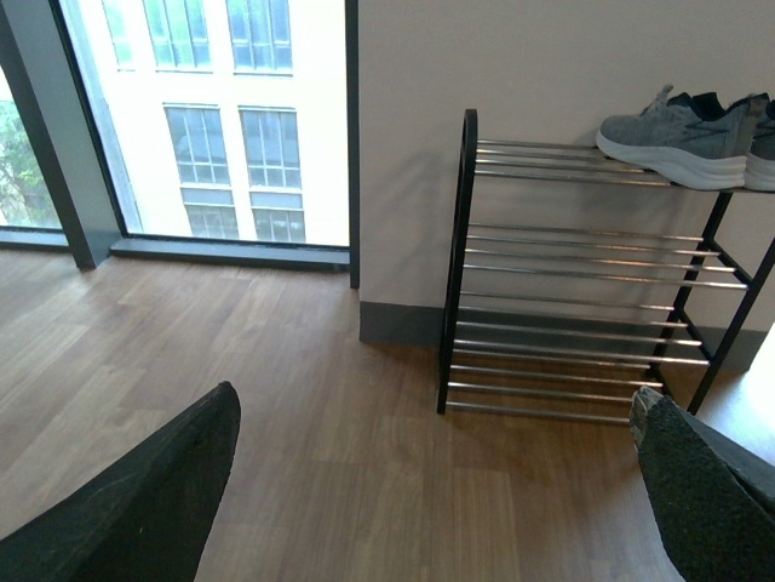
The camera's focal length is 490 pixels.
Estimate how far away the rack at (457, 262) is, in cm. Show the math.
True size: about 49.6 cm
Opposite edges: (450, 260), (758, 292)
Size in the image = sqrt((758 - 450)^2 + (292 - 260)^2) = 310 px
Distance = focal length * true size / size in the image = 490 * 49.6 / 310 = 78.4 cm
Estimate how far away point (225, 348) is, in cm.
103.9
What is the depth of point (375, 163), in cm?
92.7
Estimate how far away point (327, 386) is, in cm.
93.1
